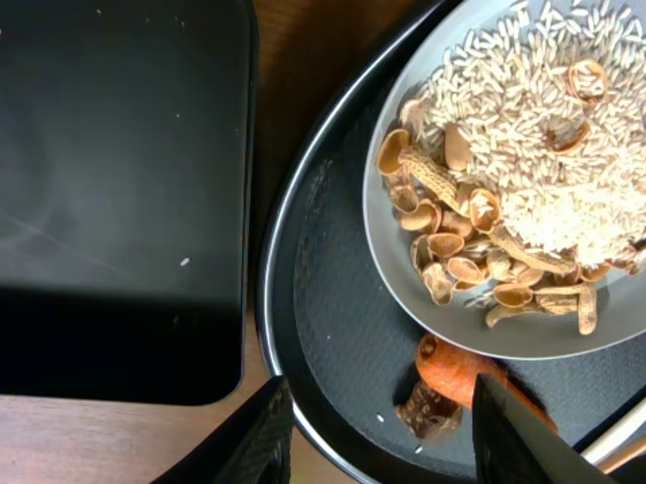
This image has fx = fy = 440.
Q1. The flat tray at (89,188) - right of the hand or not?
A. No
B. Yes
A1. A.

Q2. Estimate the camera's range to the flat tray at (89,188).
A. 50.2 cm
B. 30.9 cm
C. 19.0 cm
A2. C.

